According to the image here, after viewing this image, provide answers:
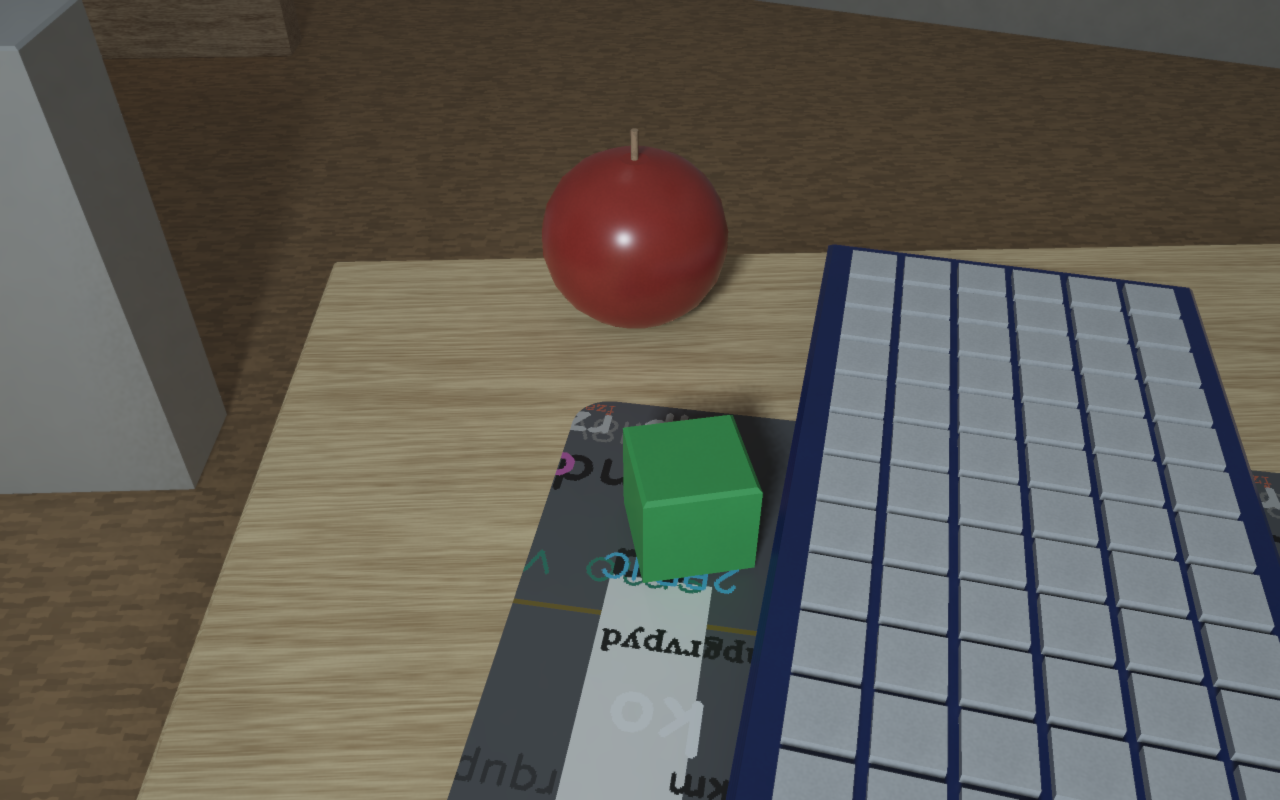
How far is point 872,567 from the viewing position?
0.844ft

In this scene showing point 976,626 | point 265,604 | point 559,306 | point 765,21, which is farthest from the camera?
point 765,21

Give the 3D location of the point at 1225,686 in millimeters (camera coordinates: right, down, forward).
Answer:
(134, 66, 229)

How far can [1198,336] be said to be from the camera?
334mm

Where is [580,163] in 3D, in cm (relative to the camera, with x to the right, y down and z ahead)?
(-2.0, -8.1, 34.2)

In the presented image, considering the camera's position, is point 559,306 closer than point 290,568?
No

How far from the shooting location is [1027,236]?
2024 mm

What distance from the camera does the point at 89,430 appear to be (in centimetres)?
138.6

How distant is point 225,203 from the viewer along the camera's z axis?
2128 mm

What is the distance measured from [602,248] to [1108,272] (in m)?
0.207

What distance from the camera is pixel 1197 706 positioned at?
0.222 meters

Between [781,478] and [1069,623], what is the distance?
92 mm

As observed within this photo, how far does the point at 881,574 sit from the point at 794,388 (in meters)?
0.095

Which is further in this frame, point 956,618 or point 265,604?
point 265,604

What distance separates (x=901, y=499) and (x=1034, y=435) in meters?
0.051

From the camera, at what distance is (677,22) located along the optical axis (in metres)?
2.967

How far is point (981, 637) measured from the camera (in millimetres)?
238

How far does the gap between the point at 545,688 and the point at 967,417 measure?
14.7 centimetres

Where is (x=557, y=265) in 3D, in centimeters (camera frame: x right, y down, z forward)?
(-2.8, -4.5, 33.8)

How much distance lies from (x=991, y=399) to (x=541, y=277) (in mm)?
175

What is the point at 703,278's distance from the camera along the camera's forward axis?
33.7 cm

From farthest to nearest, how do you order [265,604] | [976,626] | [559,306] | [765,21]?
1. [765,21]
2. [559,306]
3. [265,604]
4. [976,626]
